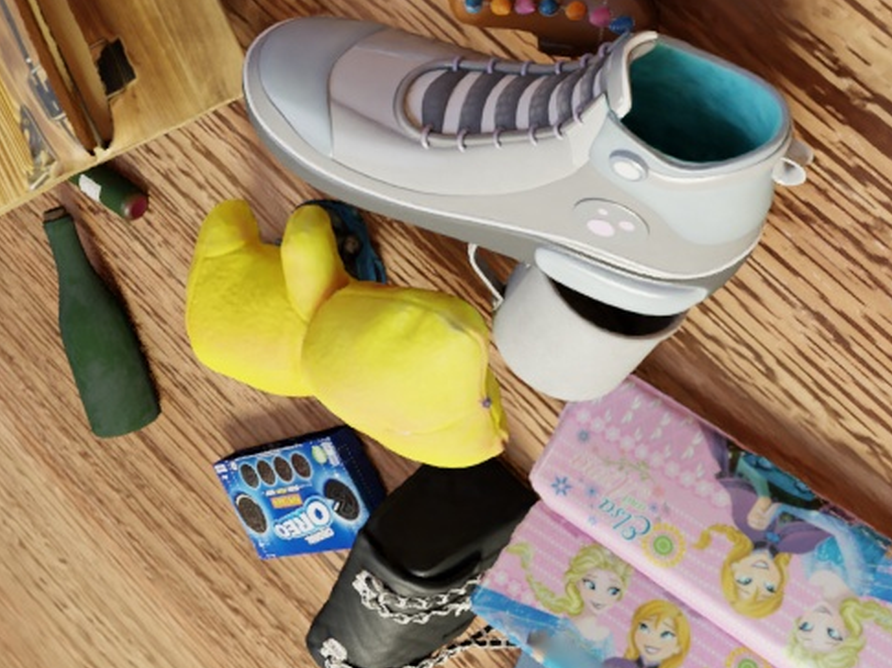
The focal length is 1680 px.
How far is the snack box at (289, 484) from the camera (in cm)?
116.6
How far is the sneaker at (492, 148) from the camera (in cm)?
74.6
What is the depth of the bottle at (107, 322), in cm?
124.9
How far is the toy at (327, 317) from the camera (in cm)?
92.4
